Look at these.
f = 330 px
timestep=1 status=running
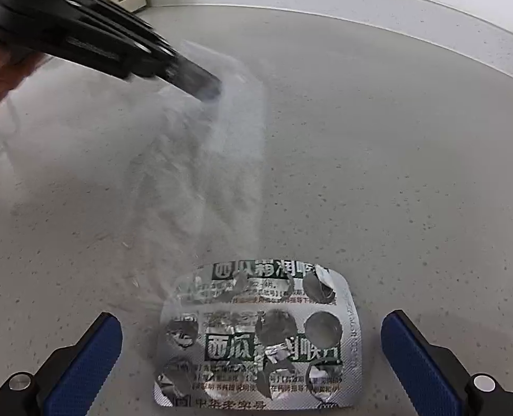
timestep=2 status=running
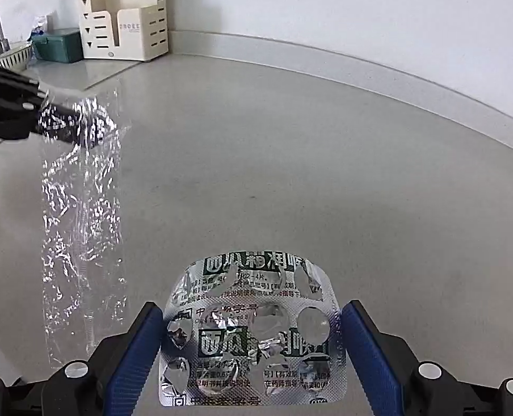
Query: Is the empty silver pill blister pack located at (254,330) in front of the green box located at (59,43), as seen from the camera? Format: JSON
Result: {"value": true}
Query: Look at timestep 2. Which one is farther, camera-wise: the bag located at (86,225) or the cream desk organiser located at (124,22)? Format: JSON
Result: {"value": "cream desk organiser"}
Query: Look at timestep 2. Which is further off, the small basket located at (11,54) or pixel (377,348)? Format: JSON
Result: {"value": "small basket located at (11,54)"}
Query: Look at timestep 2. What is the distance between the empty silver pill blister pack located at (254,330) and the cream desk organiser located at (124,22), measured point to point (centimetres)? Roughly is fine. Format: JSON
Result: {"value_cm": 61}
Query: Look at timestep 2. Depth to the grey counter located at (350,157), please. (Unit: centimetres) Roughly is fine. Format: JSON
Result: {"value_cm": 33}
